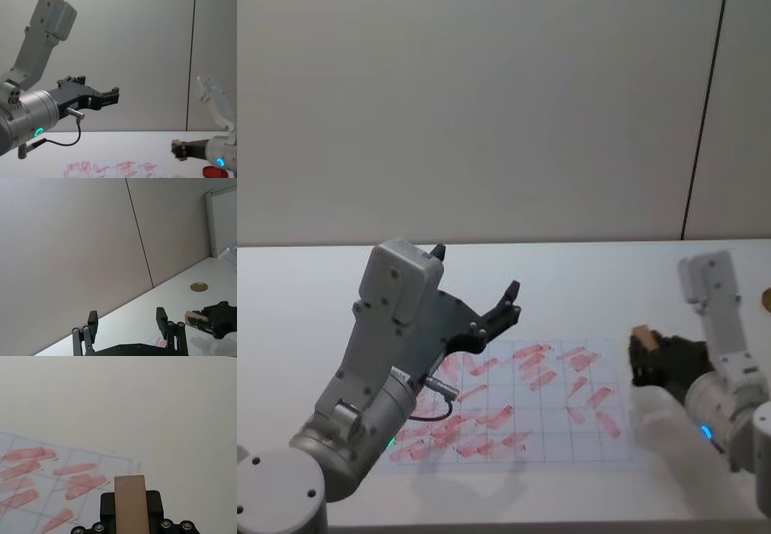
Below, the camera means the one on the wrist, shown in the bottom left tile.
(1) Tell me the distance from the camera to the tan wooden stamp at pixel <131, 523>.
Options: 10.7 cm | 7.4 cm | 15.5 cm | 22.4 cm
Solution: 15.5 cm
(2) What's the as-the-crow-flies distance from the point at <182, 479> to the tan wooden stamp at pixel <131, 523>?
Options: 8.0 cm | 14.8 cm
Solution: 14.8 cm
(3) Determine whether the point at <116, 516> is located at a distance greater than 8 cm from the camera.
Options: No | Yes
Solution: Yes
(4) What distance is the point at <150, 481> from the camera at?
Options: 6.8 cm | 3.2 cm | 29.3 cm | 14.1 cm
Solution: 29.3 cm
(5) Which lies at the greater depth: the point at <211, 369> or the point at <134, 453>?
Options: the point at <211, 369> | the point at <134, 453>
Solution: the point at <211, 369>
(6) Length of the straight line joining the point at <23, 423> and the point at <116, 516>?
Options: 12.3 cm | 40.8 cm | 22.4 cm
Solution: 22.4 cm
